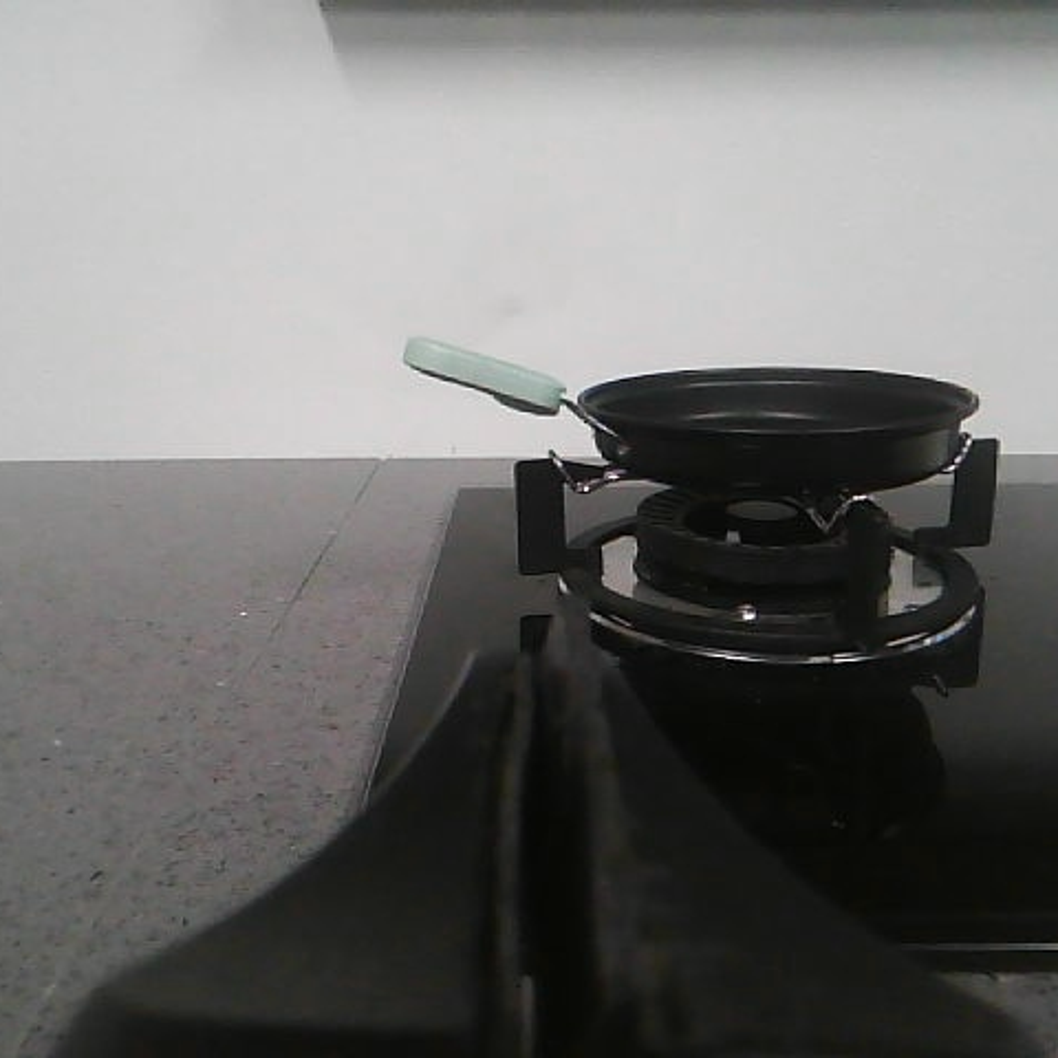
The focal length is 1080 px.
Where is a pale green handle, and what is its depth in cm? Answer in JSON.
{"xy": [521, 386], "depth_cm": 39.6}
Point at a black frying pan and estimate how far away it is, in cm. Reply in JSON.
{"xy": [836, 450], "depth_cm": 38.2}
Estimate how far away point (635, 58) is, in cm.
67.5
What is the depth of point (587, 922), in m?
0.079
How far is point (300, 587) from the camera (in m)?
0.502
